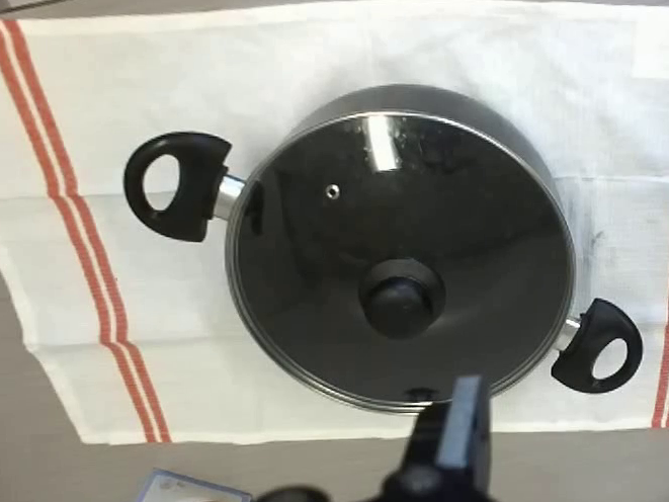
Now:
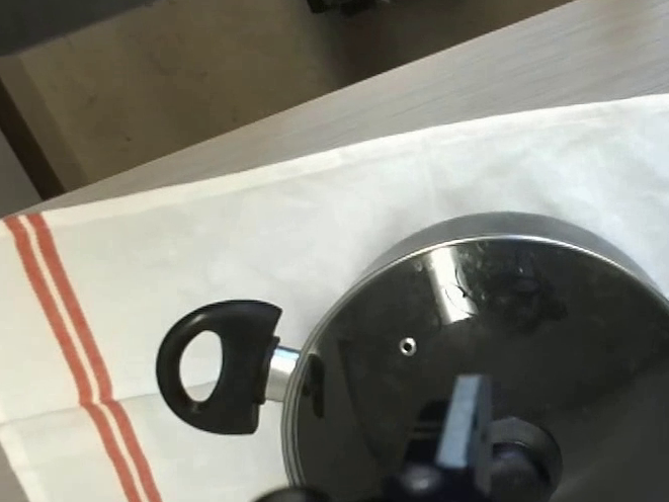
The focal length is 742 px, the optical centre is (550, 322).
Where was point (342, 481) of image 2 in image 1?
[273, 289]
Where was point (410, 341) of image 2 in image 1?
[335, 188]
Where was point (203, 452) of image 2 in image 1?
[156, 249]
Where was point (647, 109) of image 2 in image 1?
[562, 14]
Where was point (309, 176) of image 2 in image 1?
[262, 25]
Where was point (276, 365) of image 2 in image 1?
[224, 190]
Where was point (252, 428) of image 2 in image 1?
[200, 237]
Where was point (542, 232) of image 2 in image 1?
[454, 115]
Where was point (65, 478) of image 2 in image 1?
[32, 254]
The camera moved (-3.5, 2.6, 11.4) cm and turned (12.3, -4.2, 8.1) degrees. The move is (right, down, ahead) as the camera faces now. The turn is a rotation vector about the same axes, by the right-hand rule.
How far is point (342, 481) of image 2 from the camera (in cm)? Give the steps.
In image 1: (273, 289)
Lens distortion: small
Without the rotation = (273, 289) rotated by (-12.3, 4.2, -8.1) degrees = (338, 484)
Shift in x = 338 - 342 = -4 px, too small to triangulate
Depth ≈ 43.0 cm
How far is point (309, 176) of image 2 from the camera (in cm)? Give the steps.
In image 1: (262, 25)
Lens distortion: small
Without the rotation = (262, 25) rotated by (-12.3, 4.2, -8.1) degrees = (311, 238)
Shift in y = 238 - 176 = 62 px
Pixels from centre = 238 - 322 = -84 px
Depth = (focal length × move down - pixels from centre × move ahead) / shift = (742 × 2.6 - (-84) × 11.4) / 62 = (1929.2 - (-957.6)) / 62 = 2886.8 / 62 = 46.6 cm
